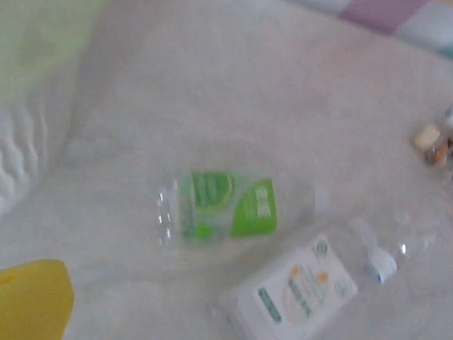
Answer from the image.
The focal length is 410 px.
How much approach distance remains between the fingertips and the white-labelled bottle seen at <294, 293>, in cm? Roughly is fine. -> approximately 18 centimetres
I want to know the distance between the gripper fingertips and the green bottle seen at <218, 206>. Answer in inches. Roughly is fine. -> approximately 10 inches
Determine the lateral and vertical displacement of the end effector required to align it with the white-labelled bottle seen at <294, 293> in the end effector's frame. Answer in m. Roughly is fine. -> 0.02 metres to the right / 0.20 metres down
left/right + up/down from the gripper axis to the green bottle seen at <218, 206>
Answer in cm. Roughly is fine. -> 4 centimetres to the left / 14 centimetres down
